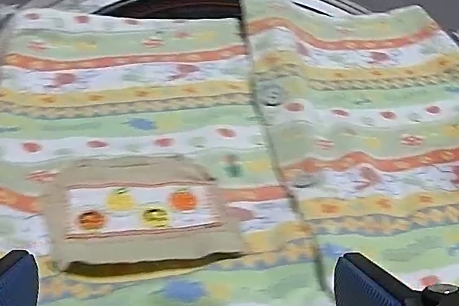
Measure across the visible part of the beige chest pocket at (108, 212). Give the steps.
Real size ≈ 8.2 cm
Edge pixels: (44, 217), (225, 205)
Size in the image = sqrt((225 - 44)^2 + (217 - 205)^2) = 181 px
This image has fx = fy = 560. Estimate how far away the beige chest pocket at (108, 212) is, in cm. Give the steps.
Depth = focal length * real size / size in the image = 560 * 8.2 / 181 = 25.4 cm
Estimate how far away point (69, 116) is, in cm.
30.2
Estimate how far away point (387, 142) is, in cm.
30.7
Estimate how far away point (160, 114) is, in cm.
31.2
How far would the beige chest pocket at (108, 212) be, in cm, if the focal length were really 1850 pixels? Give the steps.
Depth = focal length * real size / size in the image = 1850 * 8.2 / 181 = 83.8 cm
